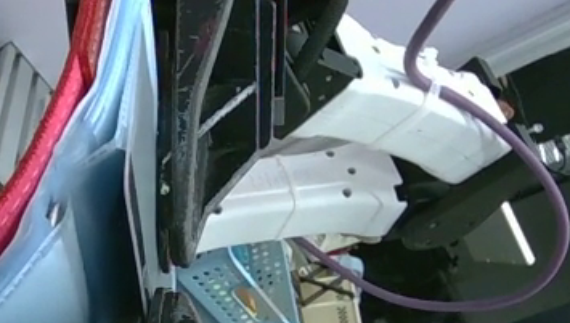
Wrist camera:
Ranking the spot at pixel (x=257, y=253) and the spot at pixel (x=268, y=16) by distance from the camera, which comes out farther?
Between the spot at pixel (x=257, y=253) and the spot at pixel (x=268, y=16), the one lying at greater depth is the spot at pixel (x=257, y=253).
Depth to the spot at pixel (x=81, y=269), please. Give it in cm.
Along the camera's viewing axis, the spot at pixel (x=81, y=269) is 11.1 centimeters out.
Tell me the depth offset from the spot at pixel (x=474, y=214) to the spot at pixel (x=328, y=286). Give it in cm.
The spot at pixel (x=328, y=286) is farther from the camera than the spot at pixel (x=474, y=214) by 275.8 centimeters.
